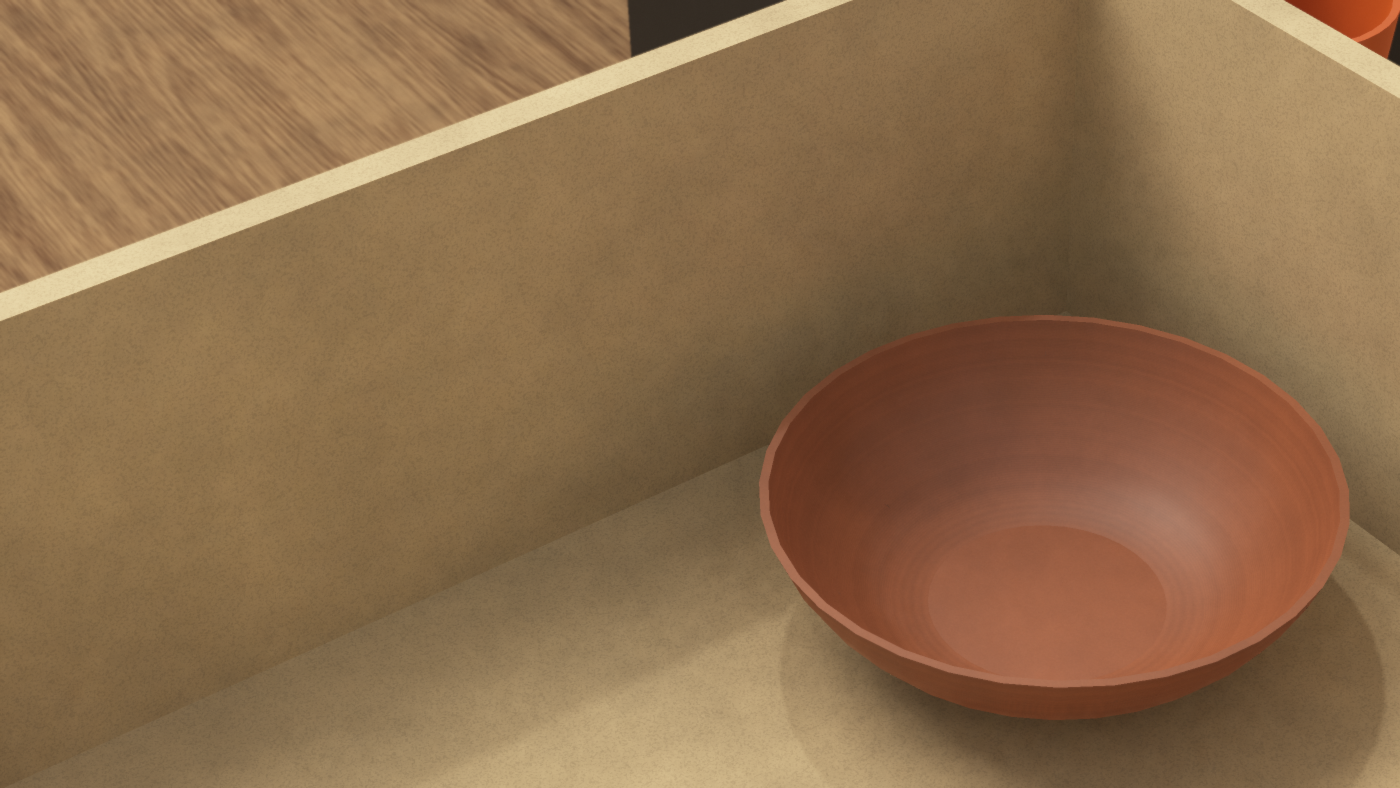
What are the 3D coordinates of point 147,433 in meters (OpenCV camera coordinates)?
(-0.167, 0.012, 0.867)

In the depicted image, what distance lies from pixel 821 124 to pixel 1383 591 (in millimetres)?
242

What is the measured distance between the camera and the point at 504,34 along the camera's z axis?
2813 mm

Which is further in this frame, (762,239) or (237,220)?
(762,239)

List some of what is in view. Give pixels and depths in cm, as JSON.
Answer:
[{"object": "bowl", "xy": [1054, 513], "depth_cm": 98.1}]

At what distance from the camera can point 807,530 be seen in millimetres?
940

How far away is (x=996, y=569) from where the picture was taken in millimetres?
961

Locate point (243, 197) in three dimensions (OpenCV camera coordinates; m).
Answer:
(-0.413, -0.178, 2.601)

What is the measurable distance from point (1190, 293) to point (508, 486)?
25.0 cm

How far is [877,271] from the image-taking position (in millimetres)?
1013

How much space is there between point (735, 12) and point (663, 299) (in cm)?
133.1

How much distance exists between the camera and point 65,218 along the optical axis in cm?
258.6

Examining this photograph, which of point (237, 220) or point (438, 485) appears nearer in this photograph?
point (237, 220)

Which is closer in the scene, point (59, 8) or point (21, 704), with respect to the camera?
point (21, 704)

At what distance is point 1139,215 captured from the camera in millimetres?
1019

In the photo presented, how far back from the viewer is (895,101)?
97.6cm

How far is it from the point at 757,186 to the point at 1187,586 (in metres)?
0.194

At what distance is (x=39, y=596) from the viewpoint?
0.874 metres
